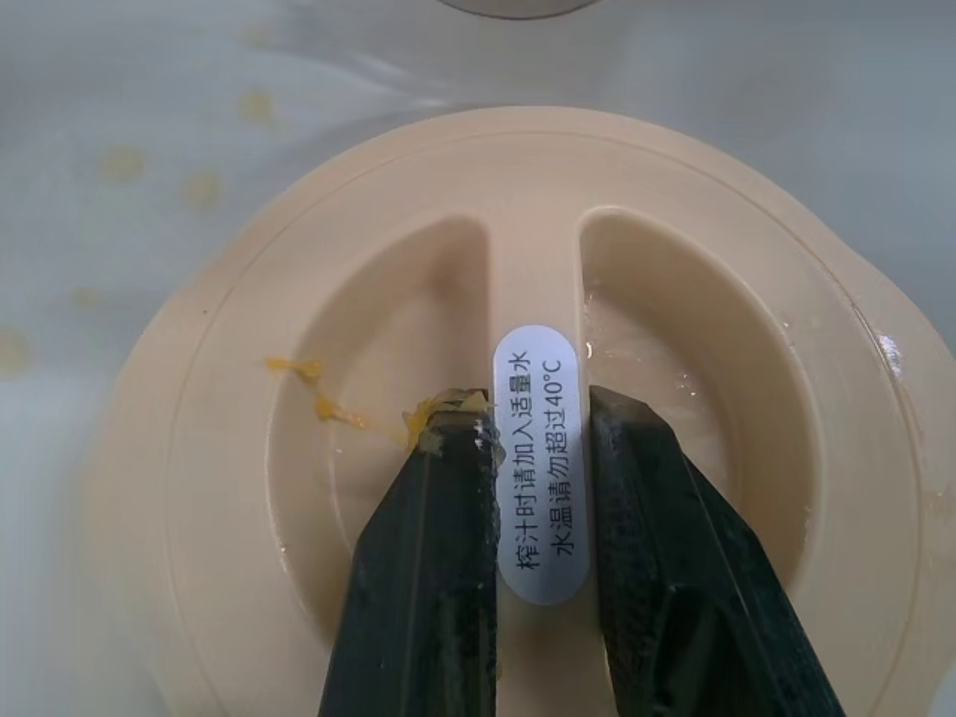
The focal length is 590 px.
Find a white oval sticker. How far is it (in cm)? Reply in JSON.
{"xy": [542, 501], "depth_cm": 8.5}
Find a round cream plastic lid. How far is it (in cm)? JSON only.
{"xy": [705, 299], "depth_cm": 11.0}
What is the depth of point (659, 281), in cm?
11.4
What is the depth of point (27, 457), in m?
0.117
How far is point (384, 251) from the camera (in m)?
0.108
